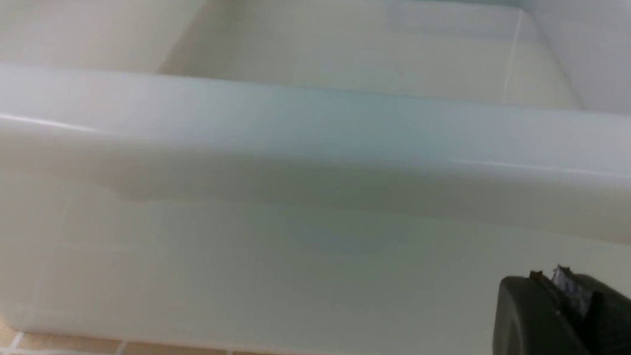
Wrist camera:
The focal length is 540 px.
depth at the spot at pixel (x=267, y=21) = 20.8in.
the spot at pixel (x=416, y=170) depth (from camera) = 5.1in.
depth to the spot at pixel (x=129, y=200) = 5.8in.
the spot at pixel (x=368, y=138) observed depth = 5.3in.
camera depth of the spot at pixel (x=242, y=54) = 18.5in.
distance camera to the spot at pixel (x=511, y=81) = 17.6in.
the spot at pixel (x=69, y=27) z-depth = 12.2in.
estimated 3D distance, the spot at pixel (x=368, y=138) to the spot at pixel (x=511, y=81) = 14.0in.
